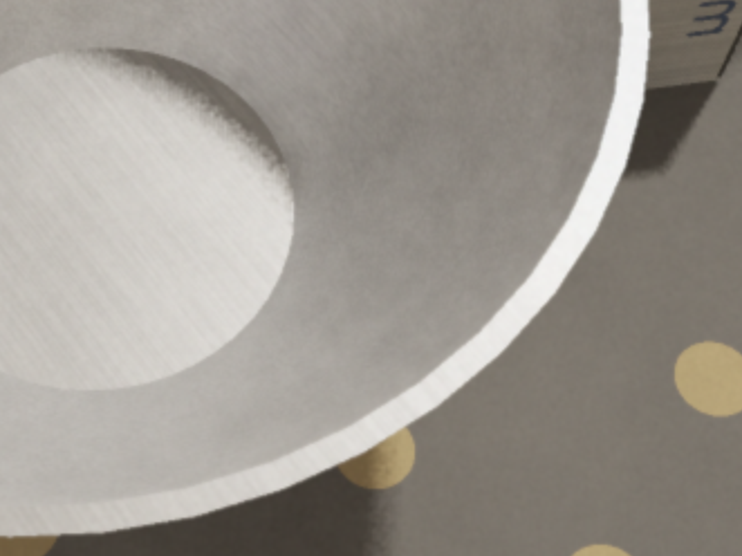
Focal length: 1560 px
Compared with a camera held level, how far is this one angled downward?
approx. 63 degrees
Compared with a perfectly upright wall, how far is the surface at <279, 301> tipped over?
approx. 39 degrees
